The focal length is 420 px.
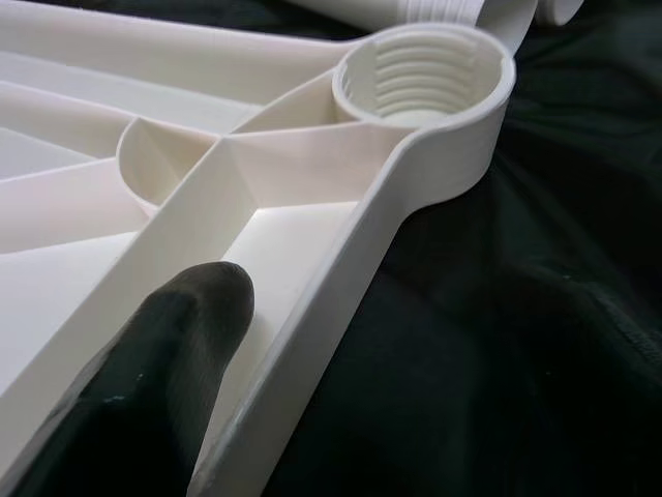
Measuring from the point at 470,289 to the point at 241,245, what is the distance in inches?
2.97

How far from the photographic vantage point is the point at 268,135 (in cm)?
14.3

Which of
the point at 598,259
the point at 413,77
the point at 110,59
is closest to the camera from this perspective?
the point at 598,259

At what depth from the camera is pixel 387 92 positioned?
0.140 meters

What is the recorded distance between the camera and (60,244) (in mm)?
156

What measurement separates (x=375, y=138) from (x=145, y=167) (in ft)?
0.281

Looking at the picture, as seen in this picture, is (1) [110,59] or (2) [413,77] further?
(1) [110,59]

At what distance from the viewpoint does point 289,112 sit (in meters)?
0.145

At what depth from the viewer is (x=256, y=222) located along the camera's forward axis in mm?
147

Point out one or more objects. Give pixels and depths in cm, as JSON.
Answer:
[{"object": "threaded corner socket", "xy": [425, 79], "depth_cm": 13.9}]

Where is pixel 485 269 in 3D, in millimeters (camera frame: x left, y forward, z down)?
(-41, 115, 6)

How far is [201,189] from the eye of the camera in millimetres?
128

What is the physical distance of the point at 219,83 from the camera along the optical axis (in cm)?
16.0

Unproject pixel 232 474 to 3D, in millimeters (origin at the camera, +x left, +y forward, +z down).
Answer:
(19, 74, 41)

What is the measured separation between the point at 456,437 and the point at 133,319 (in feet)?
0.224

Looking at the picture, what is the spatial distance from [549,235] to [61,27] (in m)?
0.221

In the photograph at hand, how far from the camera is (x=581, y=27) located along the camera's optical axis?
168 millimetres

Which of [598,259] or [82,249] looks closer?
[598,259]
